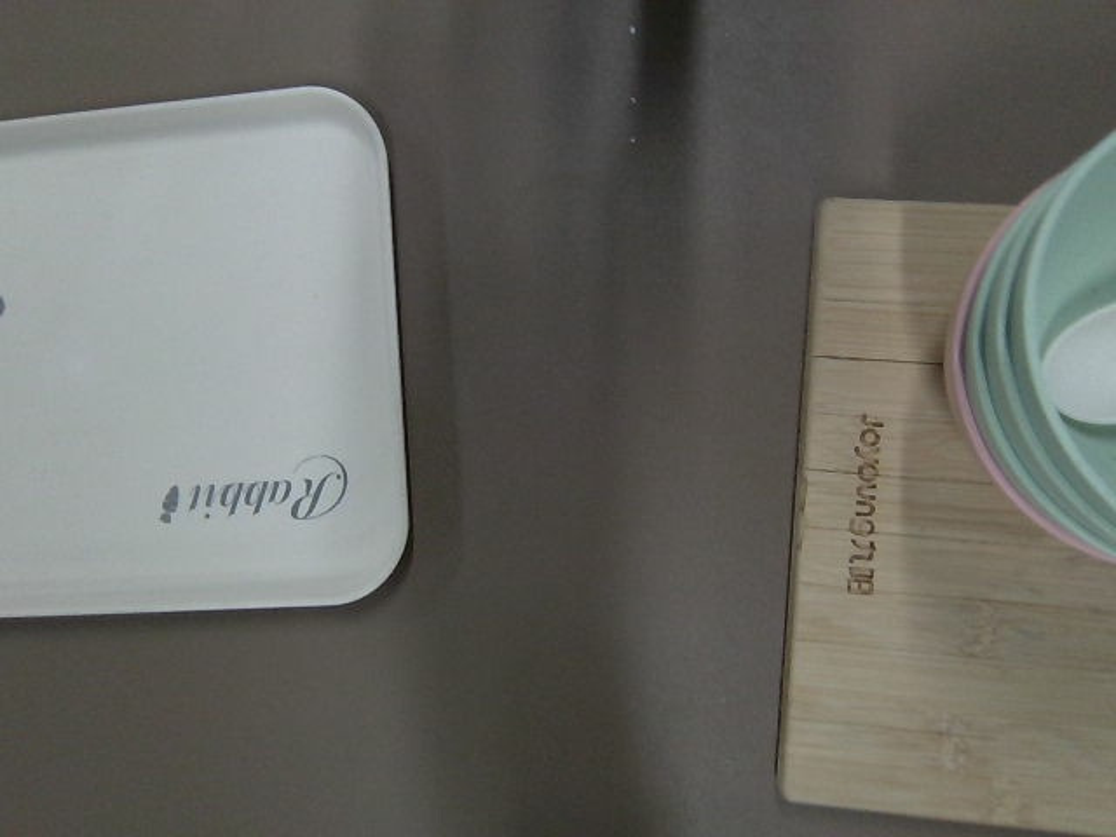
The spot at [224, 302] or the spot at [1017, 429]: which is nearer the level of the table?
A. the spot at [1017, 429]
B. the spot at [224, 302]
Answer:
B
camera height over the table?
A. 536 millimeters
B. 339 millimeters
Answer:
B
